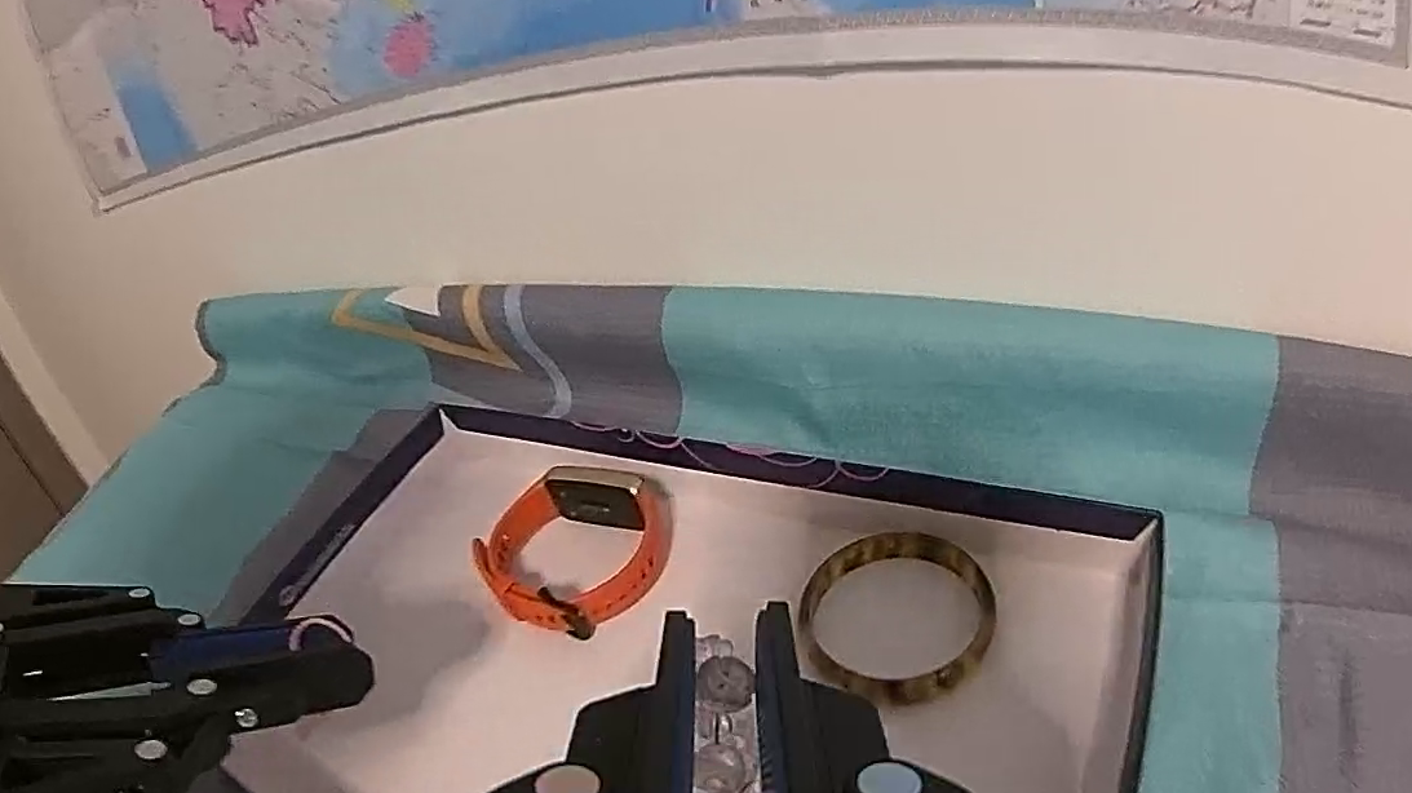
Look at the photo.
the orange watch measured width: 3 inches
